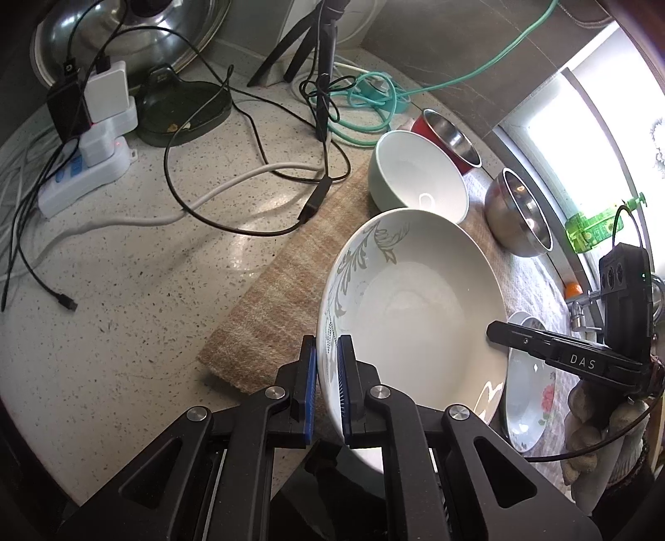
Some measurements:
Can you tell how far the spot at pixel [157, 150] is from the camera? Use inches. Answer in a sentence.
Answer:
The photo places the spot at pixel [157, 150] at a depth of 8.5 inches.
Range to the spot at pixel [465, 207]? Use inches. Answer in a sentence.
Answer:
The camera is separated from the spot at pixel [465, 207] by 8.7 inches.
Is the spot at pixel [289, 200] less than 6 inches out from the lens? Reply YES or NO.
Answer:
NO
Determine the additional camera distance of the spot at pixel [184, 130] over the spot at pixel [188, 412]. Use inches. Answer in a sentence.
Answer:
Relative to the spot at pixel [188, 412], the spot at pixel [184, 130] is further back by 6.2 inches.
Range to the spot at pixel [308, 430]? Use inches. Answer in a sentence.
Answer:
The distance between the camera and the spot at pixel [308, 430] comes out to 2.6 inches.
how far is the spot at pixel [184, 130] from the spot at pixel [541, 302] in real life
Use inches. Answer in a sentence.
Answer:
In the real scene, the spot at pixel [541, 302] and the spot at pixel [184, 130] are separated by 23.8 inches, point to point.
